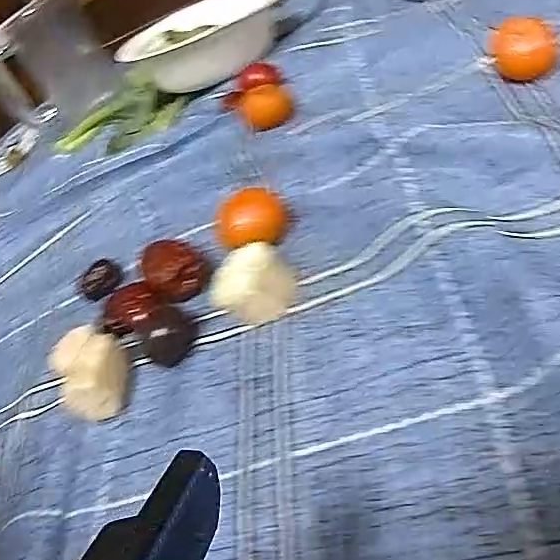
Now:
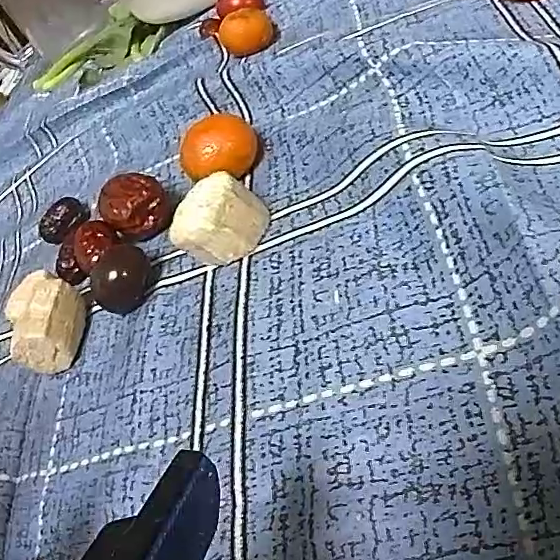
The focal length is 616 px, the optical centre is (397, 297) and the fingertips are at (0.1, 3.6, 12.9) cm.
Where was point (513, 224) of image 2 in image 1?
[517, 290]
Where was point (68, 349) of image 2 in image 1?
[117, 398]
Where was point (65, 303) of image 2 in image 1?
[111, 357]
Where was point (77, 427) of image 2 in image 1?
[128, 467]
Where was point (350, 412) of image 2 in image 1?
[381, 450]
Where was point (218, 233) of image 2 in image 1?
[255, 297]
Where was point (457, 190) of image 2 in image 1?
[469, 261]
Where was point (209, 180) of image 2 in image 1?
[245, 249]
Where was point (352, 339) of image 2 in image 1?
[381, 389]
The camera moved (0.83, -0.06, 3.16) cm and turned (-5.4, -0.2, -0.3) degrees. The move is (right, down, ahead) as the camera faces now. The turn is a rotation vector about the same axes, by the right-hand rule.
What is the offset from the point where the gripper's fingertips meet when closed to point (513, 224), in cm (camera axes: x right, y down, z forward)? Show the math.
Same point in image 1: (517, 290)
Lens distortion: small
Corrected for the turn = (517, 290) rotated by (5.4, 0.2, 0.3) degrees = (520, 232)
Parallax in y = 232 - 224 = 8 px, too small to triangulate
Depth by eye: about 15.9 cm
Right of the camera = (x - centre x) * depth / focal length = (513 - 397) * 15.9 / 616 = 3.0 cm
Down from the camera = (y - centre y) * depth / focal length = (224 - 297) * 15.9 / 616 = -1.9 cm
Offset = (right, down, depth) - fingertips = (3.0, -1.9, 15.9) - (0.1, 3.6, 12.9) = (2.9, -5.5, 3.0) cm
Between the fingers? no
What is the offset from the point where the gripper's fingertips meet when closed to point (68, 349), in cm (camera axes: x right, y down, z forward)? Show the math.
Same point in image 1: (117, 398)
Lens distortion: too large to triangulate
Depth by eye: about 21.3 cm
Right of the camera: about -12.7 cm
Down from the camera: about 2.0 cm
Offset = (right, down, depth) - fingertips = (-12.7, 2.0, 21.3) - (0.1, 3.6, 12.9) = (-12.8, -1.6, 8.4) cm
Between the fingers? no
